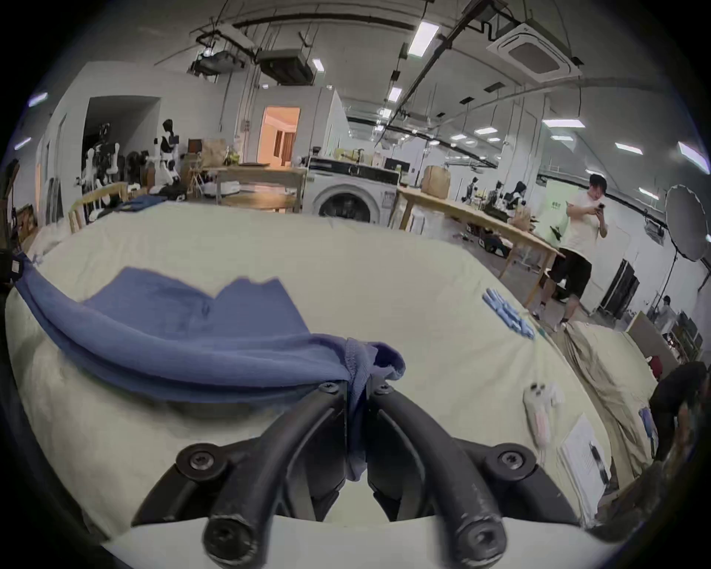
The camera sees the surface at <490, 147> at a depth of five hundred eighty-five centimetres.
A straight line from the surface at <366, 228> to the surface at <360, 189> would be fifty centimetres long.
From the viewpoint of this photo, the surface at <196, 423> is fifteen centimetres away.
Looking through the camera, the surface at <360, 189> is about one hundred twenty-three centimetres away.
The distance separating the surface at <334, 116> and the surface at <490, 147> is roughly five hundred eighty-six centimetres.
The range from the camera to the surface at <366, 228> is eighty-nine centimetres.
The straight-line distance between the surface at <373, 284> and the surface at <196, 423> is forty-two centimetres.
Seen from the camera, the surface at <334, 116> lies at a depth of four hundred ninety-six centimetres.
